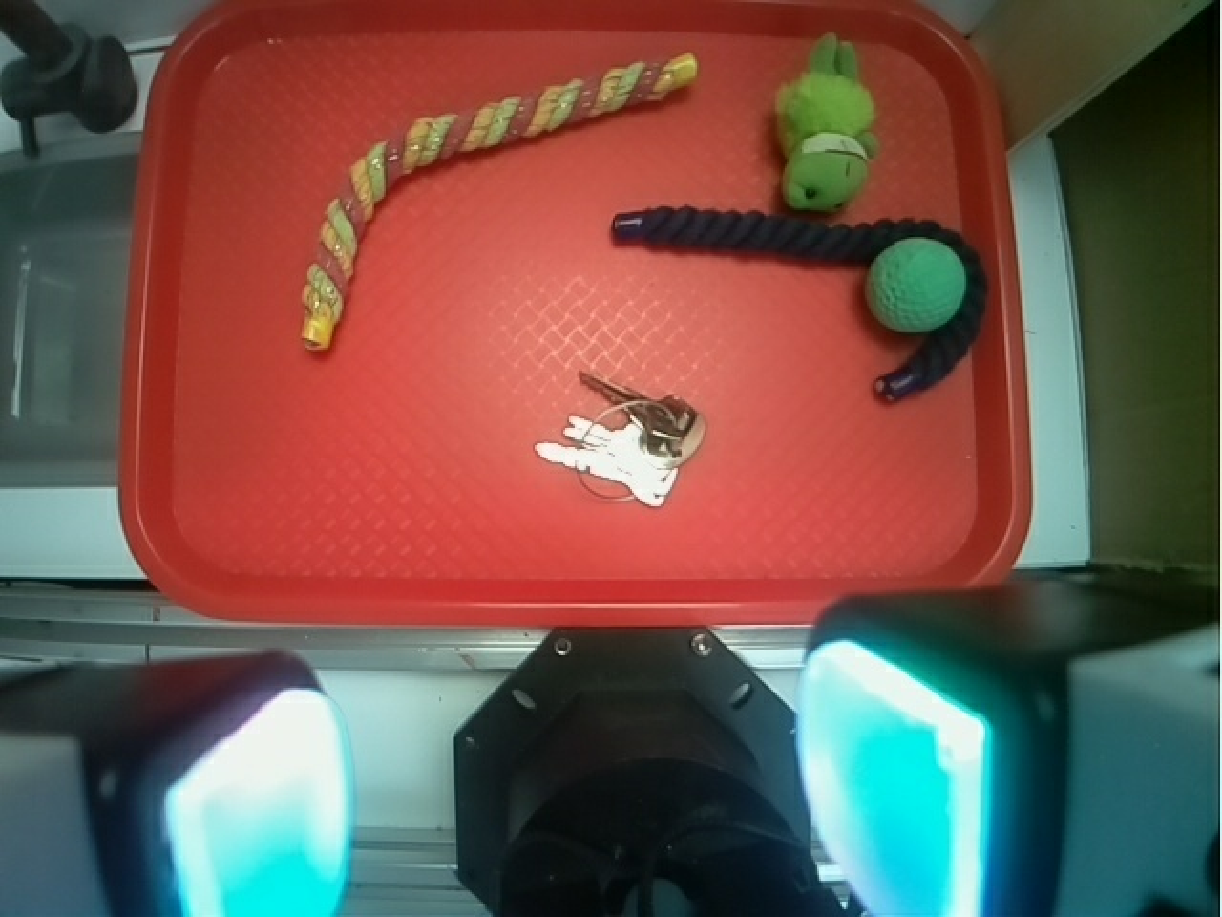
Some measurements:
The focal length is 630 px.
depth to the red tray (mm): 283
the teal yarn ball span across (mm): 42
